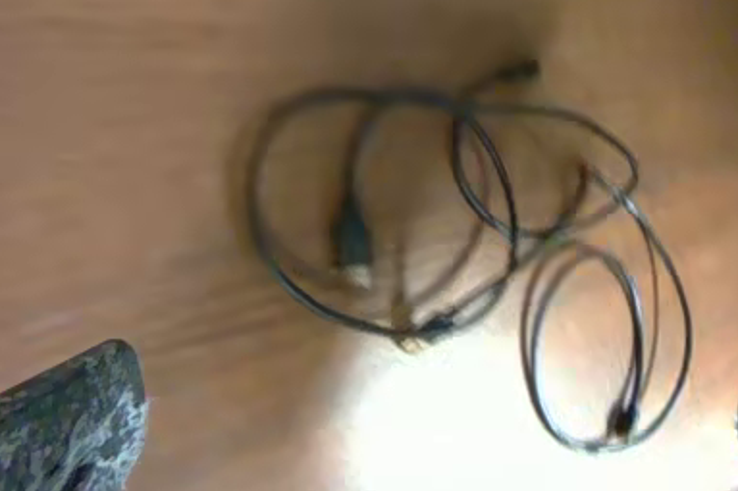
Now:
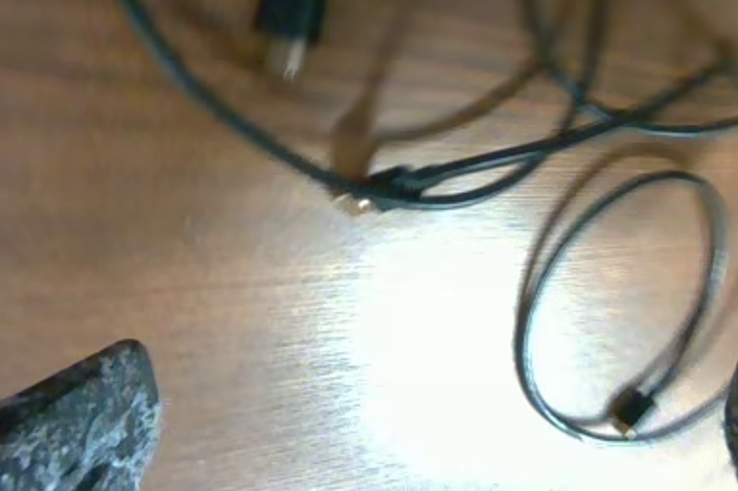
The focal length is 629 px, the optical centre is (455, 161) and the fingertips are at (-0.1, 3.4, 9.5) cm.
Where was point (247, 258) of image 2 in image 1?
[363, 403]
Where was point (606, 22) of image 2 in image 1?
[511, 180]
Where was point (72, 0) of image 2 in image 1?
[248, 286]
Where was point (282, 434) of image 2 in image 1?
out of view
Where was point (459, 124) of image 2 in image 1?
[452, 275]
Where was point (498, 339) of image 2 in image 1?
[517, 402]
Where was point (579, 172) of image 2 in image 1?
[528, 277]
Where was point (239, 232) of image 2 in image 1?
[356, 388]
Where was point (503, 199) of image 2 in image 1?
[493, 311]
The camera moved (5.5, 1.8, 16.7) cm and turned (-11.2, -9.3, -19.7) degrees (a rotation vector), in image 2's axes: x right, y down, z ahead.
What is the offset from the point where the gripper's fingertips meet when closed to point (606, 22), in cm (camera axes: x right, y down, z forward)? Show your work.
Same point in image 1: (511, 180)
Lens distortion: small
Corrected for the turn = (511, 180) rotated by (11.2, 9.3, 19.7) degrees = (627, 94)
Parallax in y = 94 − 22 = 72 px
Pixels from centre = 94 − 161 = -67 px
Depth = (focal length × move down − pixels from centre × move ahead) ÷ parallax = (629 × 1.8 − (-67) × 16.7) ÷ 72 = (1132.2 − (-1118.9)) ÷ 72 = 2251.1 ÷ 72 = 31.3 cm
Right of the camera = (x − centre x) × depth ÷ focal length = (606 − 455) × 31.3 ÷ 629 = 7.5 cm
Down from the camera = (y − centre y) × depth ÷ focal length = (22 − 161) × 31.3 ÷ 629 = -6.9 cm
Offset = (right, down, depth) − fingertips = (7.5, -6.9, 31.3) − (-0.1, 3.4, 9.5) = (7.6, -10.3, 21.8) cm
Between the fingers? no
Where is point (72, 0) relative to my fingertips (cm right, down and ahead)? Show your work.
Same point in image 1: (248, 286)
Lens distortion: small
Corrected for the turn = (248, 286) rotated by (11.2, 9.3, 19.7) degrees = (348, 105)
Parallax in x = 348 − 72 = 276 px
Pixels from centre = 348 − 455 = -107 px
Depth = (focal length × move right − pixels from centre × move ahead) ÷ parallax = (629 × 5.5 − (-107) × 16.7) ÷ 276 = (3459.5 − (-1786.9)) ÷ 276 = 5246.4 ÷ 276 = 19.0 cm
Right of the camera = (x − centre x) × depth ÷ focal length = (72 − 455) × 19.0 ÷ 629 = -11.6 cm
Down from the camera = (y − centre y) × depth ÷ focal length = (0 − 161) × 19.0 ÷ 629 = -4.9 cm
Offset = (right, down, depth) − fingertips = (-11.6, -4.9, 19.0) − (-0.1, 3.4, 9.5) = (-11.5, -8.3, 9.5) cm
Between the fingers? no
